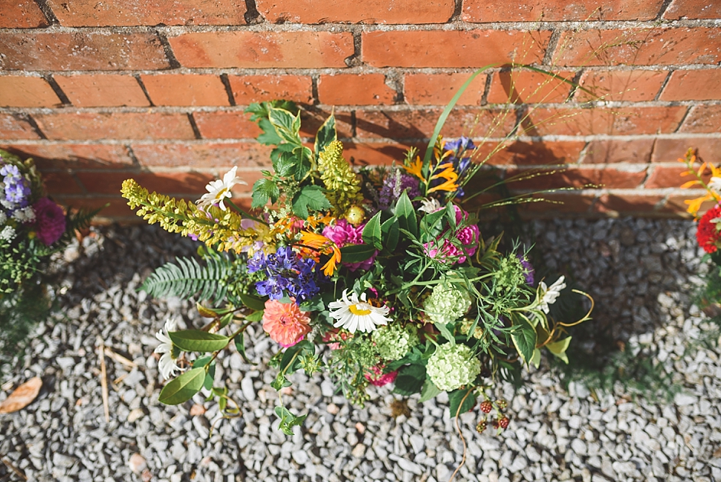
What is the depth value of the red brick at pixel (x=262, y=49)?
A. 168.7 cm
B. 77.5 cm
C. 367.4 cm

B

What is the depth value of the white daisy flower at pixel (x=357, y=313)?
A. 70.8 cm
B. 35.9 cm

A

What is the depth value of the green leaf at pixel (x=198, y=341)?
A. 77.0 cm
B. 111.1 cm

A

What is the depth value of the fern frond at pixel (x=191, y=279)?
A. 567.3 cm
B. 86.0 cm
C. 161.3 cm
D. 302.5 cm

B

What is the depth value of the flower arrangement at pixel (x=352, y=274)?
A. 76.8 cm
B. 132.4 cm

A

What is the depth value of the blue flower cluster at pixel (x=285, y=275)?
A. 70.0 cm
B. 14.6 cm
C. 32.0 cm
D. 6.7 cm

A

